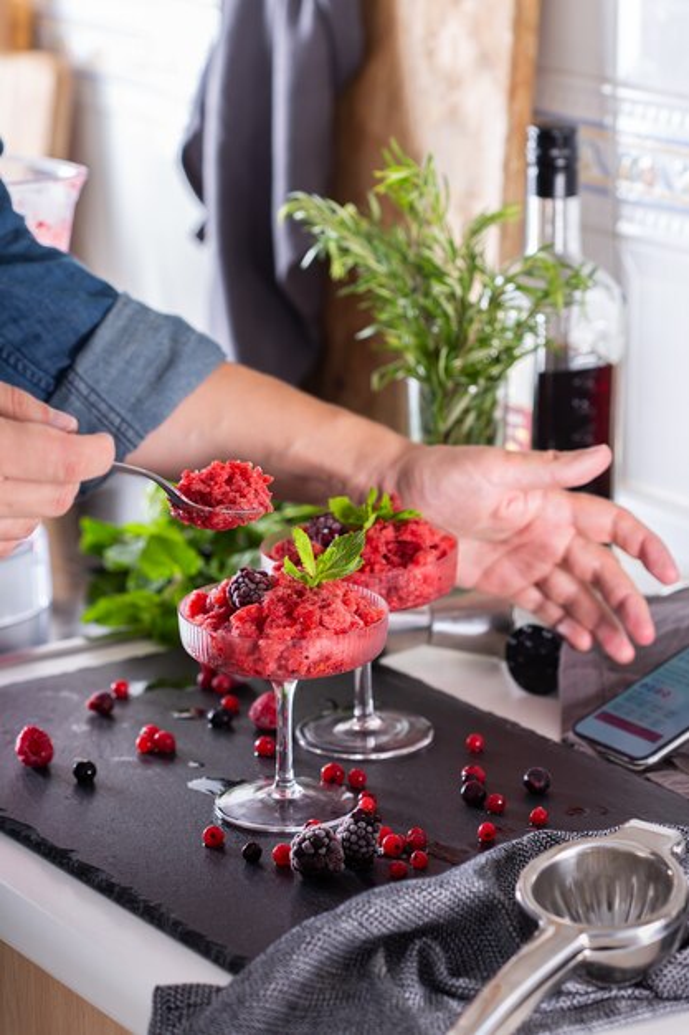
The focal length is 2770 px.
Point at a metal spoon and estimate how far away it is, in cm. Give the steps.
Location: (189, 506)
Opposite edges: (113, 467), (248, 523)
Span in pixels = sqrt((248 - 113)^2 + (523 - 467)^2) = 146 px
Physical span ≈ 7.4 cm
Depth = focal length * physical span / span in pixels = 2770 * 7.4 / 146 = 140.4 cm
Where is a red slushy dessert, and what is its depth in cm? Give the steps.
Location: (286, 629)
Opposite edges: (182, 627), (385, 629)
Span in pixels = sqrt((385 - 182)^2 + (629 - 627)^2) = 203 px
Physical span ≈ 9.7 cm
Depth = focal length * physical span / span in pixels = 2770 * 9.7 / 203 = 132.4 cm
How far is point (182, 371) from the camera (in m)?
1.59
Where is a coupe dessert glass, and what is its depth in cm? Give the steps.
Location: (283, 678)
Opposite edges: (278, 832), (288, 640)
Span in pixels = sqrt((288 - 278)^2 + (832 - 640)^2) = 192 px
Physical span ≈ 9.3 cm
Depth = focal length * physical span / span in pixels = 2770 * 9.3 / 192 = 134.2 cm
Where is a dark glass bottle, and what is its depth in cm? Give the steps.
Location: (582, 323)
Opposite edges: (552, 124), (589, 491)
Span in pixels = sqrt((589 - 552)^2 + (491 - 124)^2) = 369 px
Physical span ≈ 22.6 cm
Depth = focal length * physical span / span in pixels = 2770 * 22.6 / 369 = 169.7 cm
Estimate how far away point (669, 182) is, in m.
1.75
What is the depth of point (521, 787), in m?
1.42
